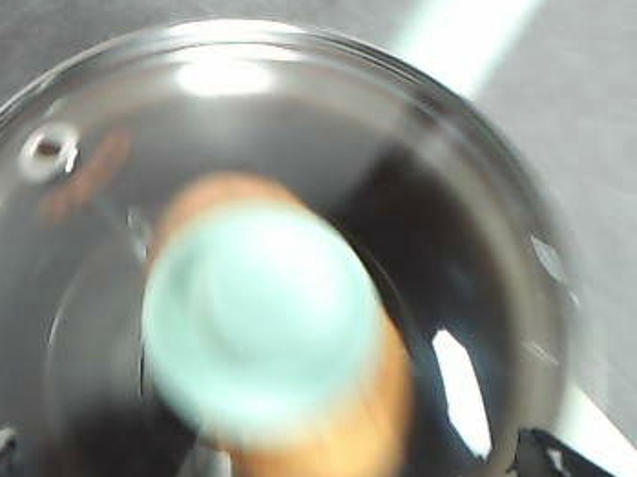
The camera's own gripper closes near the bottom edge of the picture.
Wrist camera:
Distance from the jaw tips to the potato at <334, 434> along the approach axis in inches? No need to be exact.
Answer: 3
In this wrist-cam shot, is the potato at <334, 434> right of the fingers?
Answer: Yes.
